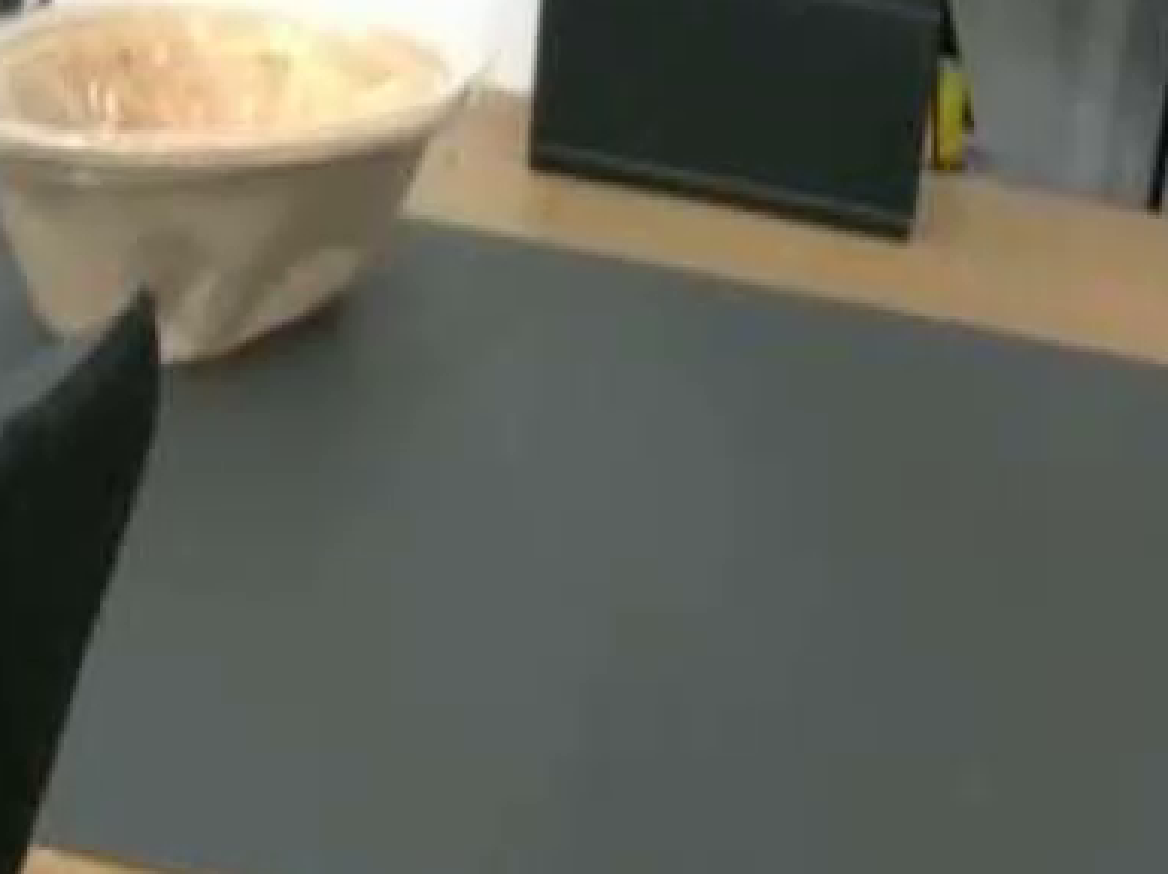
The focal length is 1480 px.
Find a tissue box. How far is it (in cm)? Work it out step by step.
Location: (717, 74)
Endpoints: (542, 35), (930, 107)
Apparent size = sqrt((930 - 542)^2 + (107 - 35)^2) = 395 px
True size ≈ 19.2 cm
Depth = focal length * true size / apparent size = 1480 * 19.2 / 395 = 71.9 cm
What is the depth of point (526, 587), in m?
0.407
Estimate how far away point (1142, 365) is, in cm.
62.2
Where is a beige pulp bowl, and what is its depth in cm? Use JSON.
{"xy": [201, 156], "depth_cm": 42.9}
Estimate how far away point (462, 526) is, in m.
0.431
